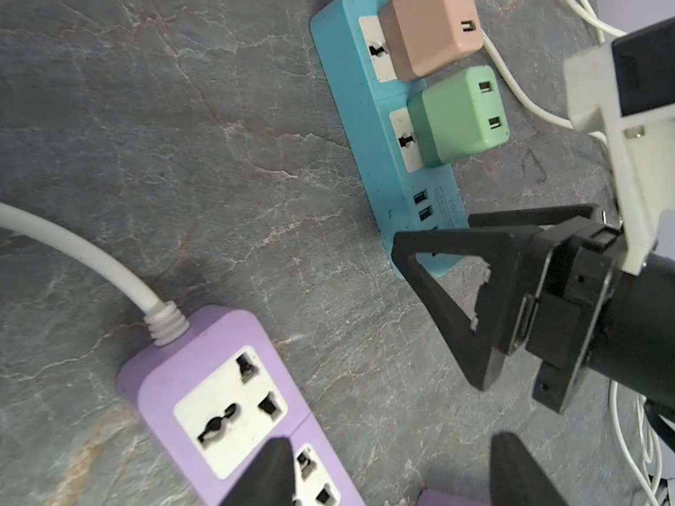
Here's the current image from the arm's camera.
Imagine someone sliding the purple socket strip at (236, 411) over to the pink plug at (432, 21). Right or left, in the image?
right

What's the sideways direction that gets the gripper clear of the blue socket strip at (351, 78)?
right

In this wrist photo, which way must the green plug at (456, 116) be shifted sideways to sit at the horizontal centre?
left

